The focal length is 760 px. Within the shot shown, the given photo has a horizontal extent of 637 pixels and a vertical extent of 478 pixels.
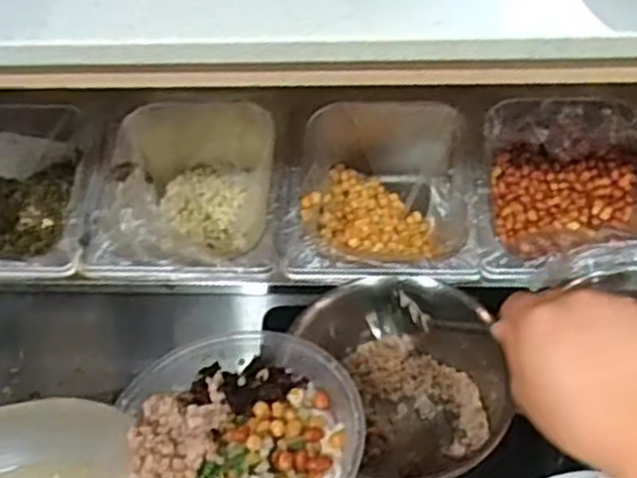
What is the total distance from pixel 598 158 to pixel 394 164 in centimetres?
18.0

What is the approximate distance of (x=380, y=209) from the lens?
69.9cm

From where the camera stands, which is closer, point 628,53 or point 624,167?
point 628,53

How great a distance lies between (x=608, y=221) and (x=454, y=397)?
0.624 ft

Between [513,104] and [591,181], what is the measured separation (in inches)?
3.70

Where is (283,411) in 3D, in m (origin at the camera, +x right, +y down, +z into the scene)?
(-0.020, 0.099, 0.442)

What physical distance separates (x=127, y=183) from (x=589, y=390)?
441 millimetres

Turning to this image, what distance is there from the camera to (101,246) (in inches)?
24.71

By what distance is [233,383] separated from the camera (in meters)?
0.451

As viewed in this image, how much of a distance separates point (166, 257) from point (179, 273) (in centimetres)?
1.8

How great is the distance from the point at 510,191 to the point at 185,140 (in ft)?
0.992

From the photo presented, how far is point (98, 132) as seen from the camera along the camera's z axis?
0.682 m

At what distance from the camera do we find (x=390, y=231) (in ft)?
2.264

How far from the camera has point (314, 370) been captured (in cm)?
45.5

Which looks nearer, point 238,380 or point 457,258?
point 238,380

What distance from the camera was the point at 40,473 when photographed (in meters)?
0.618

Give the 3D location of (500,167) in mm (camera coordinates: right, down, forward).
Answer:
(158, -62, 655)

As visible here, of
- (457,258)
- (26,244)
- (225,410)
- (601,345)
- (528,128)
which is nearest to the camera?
(601,345)

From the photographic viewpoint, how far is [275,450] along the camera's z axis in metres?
0.427

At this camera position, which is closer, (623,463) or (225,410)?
(623,463)

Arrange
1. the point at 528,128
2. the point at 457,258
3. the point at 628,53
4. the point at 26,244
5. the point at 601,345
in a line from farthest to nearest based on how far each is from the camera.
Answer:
the point at 26,244, the point at 528,128, the point at 457,258, the point at 601,345, the point at 628,53

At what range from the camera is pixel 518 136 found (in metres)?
0.654

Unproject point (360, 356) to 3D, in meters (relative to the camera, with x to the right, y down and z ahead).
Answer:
(0.033, 0.094, 0.610)
